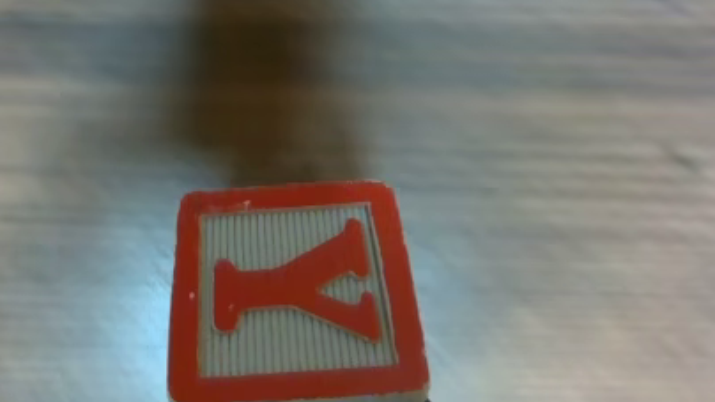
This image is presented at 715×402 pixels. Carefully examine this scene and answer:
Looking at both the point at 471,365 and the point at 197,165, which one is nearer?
the point at 197,165

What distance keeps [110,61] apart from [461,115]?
6.4 cm

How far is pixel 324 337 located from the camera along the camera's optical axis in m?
0.067

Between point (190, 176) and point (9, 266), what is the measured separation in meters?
0.043

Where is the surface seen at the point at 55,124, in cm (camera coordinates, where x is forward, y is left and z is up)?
(10.0, 5.5, 1.4)

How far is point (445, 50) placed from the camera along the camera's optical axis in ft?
0.343

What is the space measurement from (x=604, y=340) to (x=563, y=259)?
2.5 cm

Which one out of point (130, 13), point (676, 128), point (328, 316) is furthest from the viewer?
point (676, 128)

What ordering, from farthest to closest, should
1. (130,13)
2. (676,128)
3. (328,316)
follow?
(676,128) → (130,13) → (328,316)

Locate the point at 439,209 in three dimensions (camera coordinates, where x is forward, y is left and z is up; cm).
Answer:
(11.6, -1.6, -0.2)

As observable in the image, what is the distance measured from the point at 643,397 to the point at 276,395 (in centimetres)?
11.3

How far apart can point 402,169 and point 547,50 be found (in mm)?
33

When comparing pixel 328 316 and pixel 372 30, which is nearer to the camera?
pixel 328 316

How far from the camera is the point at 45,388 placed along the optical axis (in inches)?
4.78

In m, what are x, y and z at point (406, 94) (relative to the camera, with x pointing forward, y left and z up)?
(0.107, -0.008, 0.019)

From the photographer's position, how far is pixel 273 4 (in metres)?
0.098

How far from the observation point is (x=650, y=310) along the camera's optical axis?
13.3cm

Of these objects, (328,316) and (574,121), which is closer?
(328,316)

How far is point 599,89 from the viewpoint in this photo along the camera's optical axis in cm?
11.1

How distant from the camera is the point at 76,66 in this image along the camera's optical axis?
0.097 m

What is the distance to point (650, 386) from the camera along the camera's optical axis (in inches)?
5.58

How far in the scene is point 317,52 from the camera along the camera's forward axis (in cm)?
10.2
